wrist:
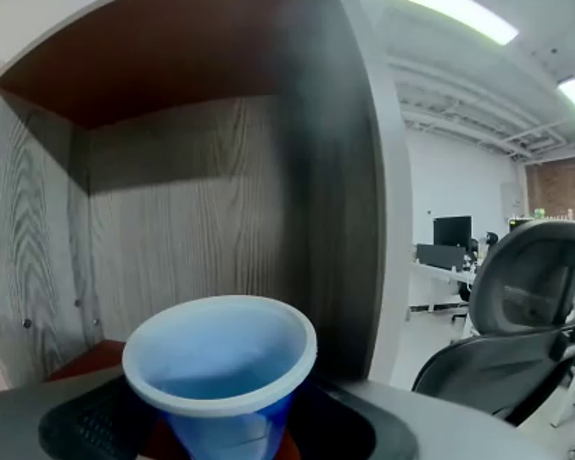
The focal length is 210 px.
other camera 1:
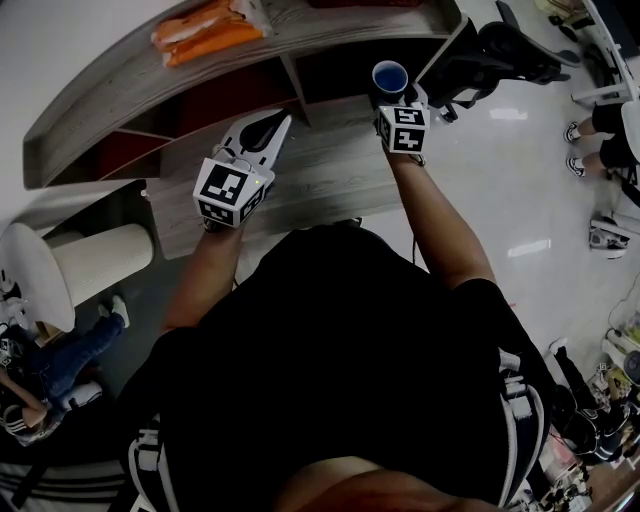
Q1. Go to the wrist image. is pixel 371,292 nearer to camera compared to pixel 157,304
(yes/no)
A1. Yes

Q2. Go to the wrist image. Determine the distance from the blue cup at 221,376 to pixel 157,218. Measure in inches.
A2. 6.9

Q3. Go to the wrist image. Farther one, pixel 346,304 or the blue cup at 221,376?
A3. pixel 346,304

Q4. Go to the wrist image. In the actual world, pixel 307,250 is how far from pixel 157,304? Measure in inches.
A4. 6.6

